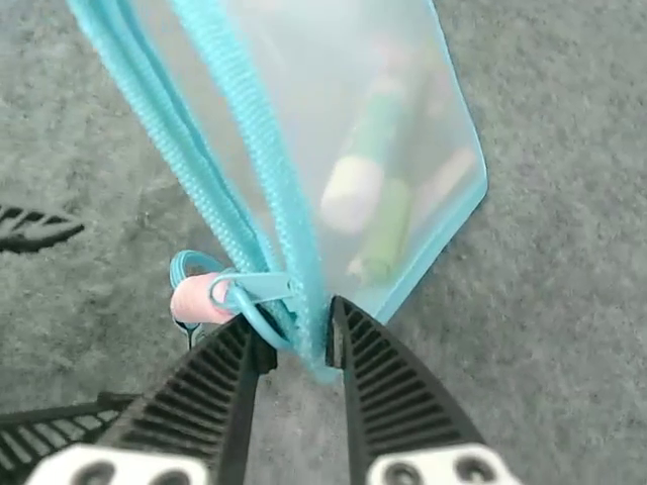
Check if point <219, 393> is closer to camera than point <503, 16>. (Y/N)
Y.

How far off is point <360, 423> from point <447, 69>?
~26.0 centimetres.

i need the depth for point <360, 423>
~8.8 centimetres.

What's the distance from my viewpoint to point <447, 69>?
~29.2 centimetres.

